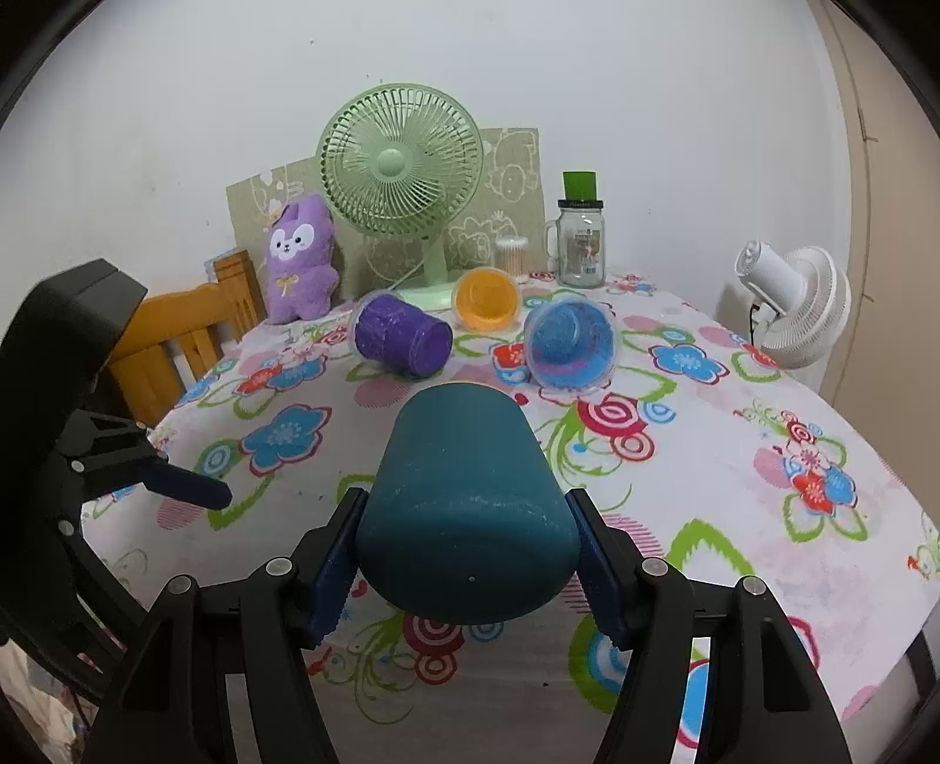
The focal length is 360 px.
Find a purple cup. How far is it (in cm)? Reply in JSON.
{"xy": [393, 332], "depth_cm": 31.3}
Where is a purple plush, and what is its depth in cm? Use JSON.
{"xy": [301, 277], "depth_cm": 52.6}
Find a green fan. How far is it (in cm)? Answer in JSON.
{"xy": [399, 157], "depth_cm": 35.2}
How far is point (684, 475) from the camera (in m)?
0.19
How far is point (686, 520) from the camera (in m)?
0.16
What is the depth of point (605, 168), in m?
0.55
